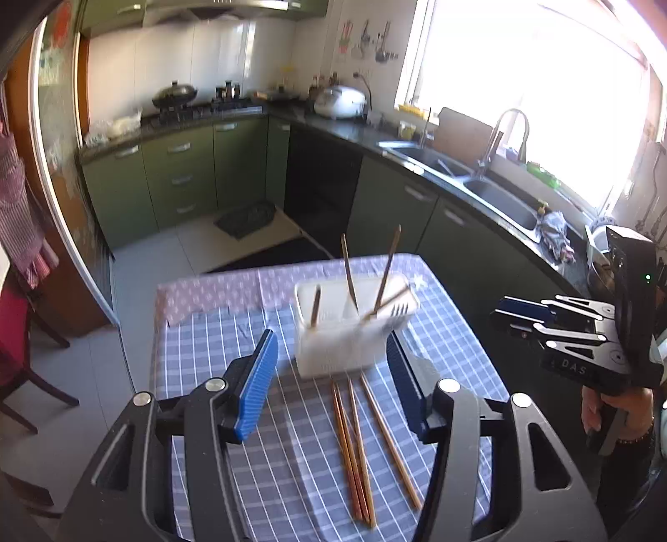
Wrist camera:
1. If you stretched a string from the white utensil holder seen at (354, 334) straight to the blue checked tablecloth seen at (200, 355), how long would it be?
Options: 25.8 cm | 18.1 cm
25.8 cm
2. Measure how far the spot at (492, 101) and the spot at (428, 68) are from each other.
Options: 22.3 cm | 100.6 cm | 47.4 cm | 10.5 cm
47.4 cm
3. Distance of the blue checked tablecloth seen at (200, 355) from the lens?
Options: 61.0 cm | 36.3 cm
36.3 cm
4. Report the depth value at the white utensil holder seen at (354, 334).
Options: 28.7 cm | 15.5 cm
28.7 cm
